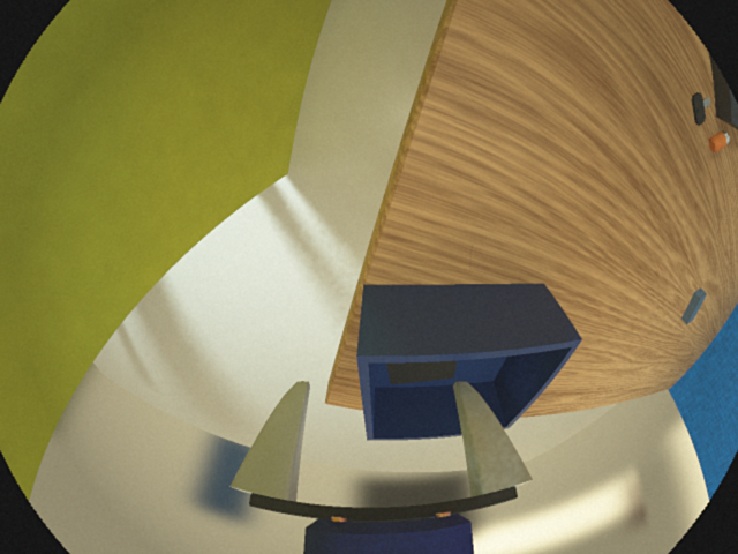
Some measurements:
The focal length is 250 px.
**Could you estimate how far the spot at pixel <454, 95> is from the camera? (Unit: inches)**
3.3 in

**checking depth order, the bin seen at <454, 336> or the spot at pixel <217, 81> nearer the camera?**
the bin seen at <454, 336>

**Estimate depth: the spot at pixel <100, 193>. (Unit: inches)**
5.9 in

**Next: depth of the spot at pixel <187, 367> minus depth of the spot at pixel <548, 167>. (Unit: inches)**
64.6 in

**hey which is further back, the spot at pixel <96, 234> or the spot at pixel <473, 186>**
the spot at pixel <96, 234>

